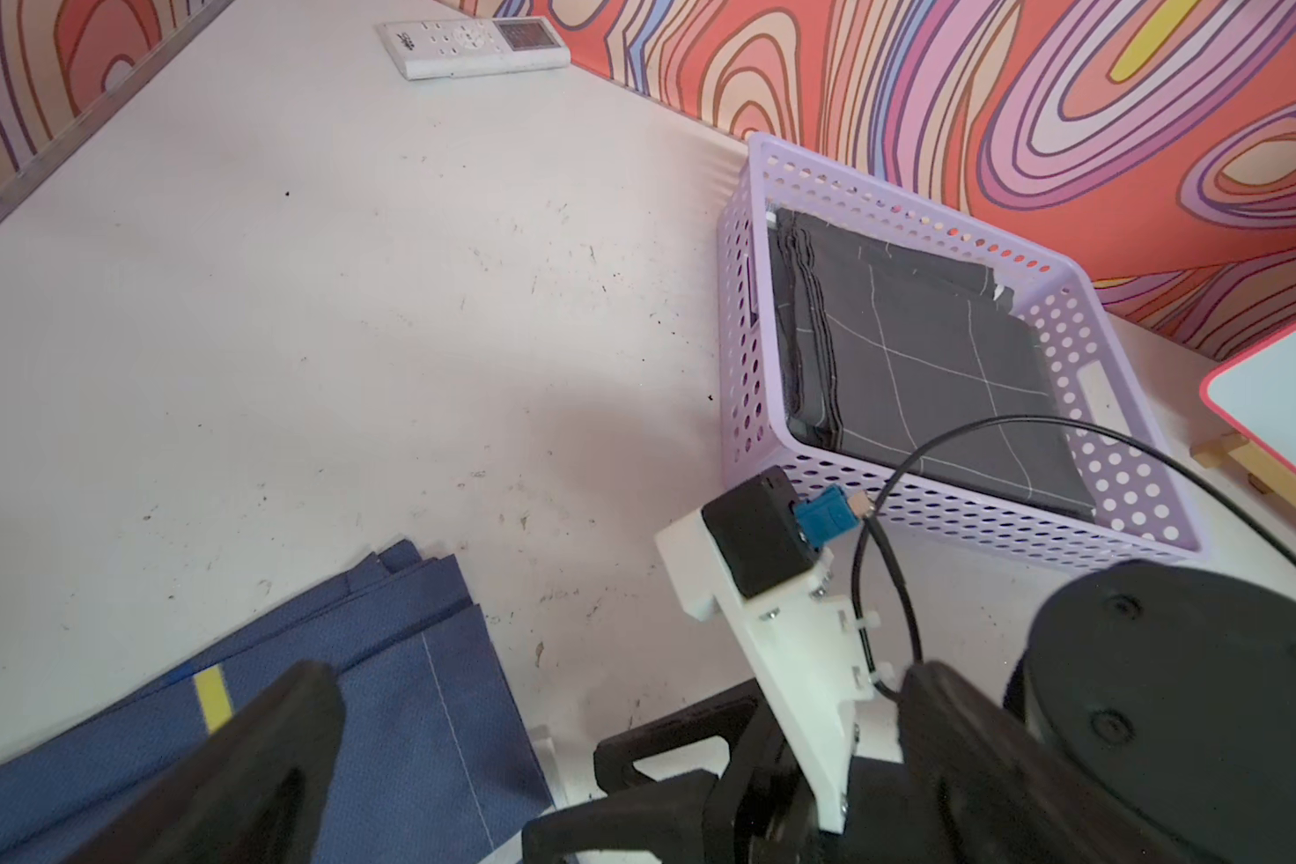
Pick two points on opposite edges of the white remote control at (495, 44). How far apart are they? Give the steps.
Real size ~ 15.2 cm
Edge pixels: (388, 52), (561, 40)
Apparent size = sqrt((561 - 388)**2 + (52 - 40)**2) = 173 px
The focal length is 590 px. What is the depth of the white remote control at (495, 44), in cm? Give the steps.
Depth = focal length * real size / apparent size = 590 * 15.2 / 173 = 51.8 cm
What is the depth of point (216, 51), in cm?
42.0
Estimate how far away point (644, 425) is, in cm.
38.5
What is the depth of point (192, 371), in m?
0.308
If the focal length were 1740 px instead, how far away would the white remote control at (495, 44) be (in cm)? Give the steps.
Depth = focal length * real size / apparent size = 1740 * 15.2 / 173 = 152.9 cm
